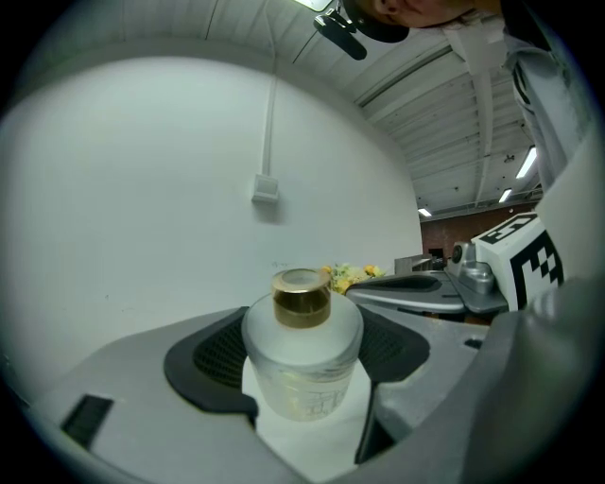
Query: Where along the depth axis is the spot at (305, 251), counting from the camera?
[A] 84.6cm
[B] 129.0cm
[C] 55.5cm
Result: [C] 55.5cm
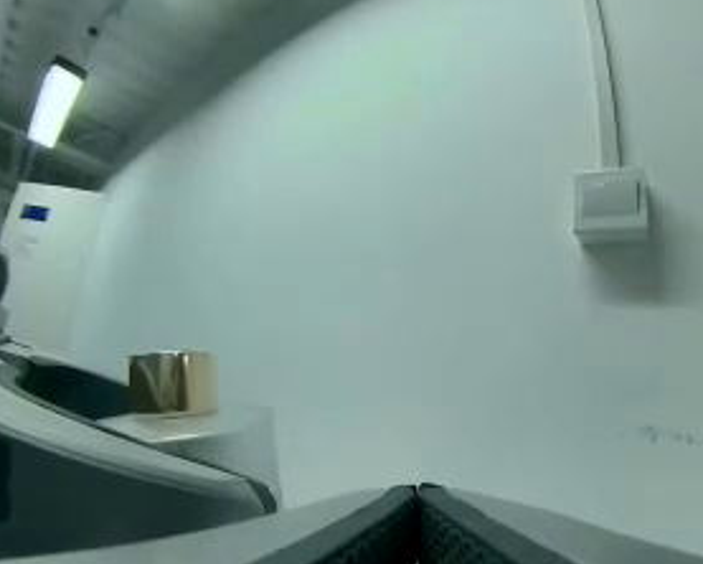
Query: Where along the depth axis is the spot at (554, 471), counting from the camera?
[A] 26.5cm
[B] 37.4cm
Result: [B] 37.4cm
